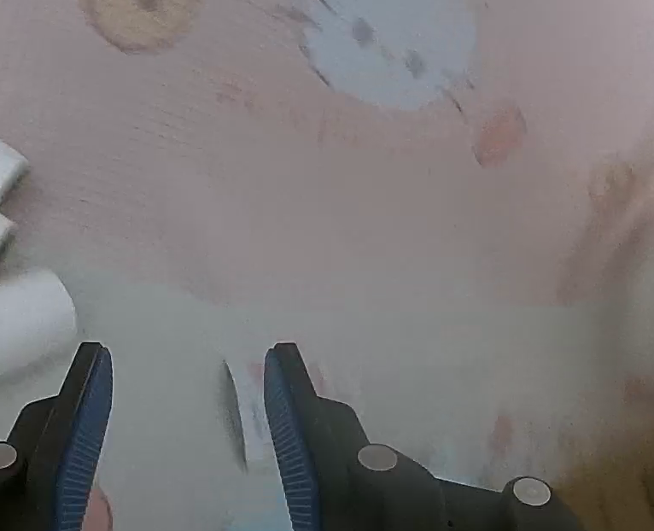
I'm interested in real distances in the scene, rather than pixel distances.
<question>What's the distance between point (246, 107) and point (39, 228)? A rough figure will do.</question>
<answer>Around 0.14 metres.</answer>
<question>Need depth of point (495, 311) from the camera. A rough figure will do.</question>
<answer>I'd estimate 0.53 metres.</answer>
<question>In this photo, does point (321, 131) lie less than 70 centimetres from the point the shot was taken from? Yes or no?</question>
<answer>yes</answer>
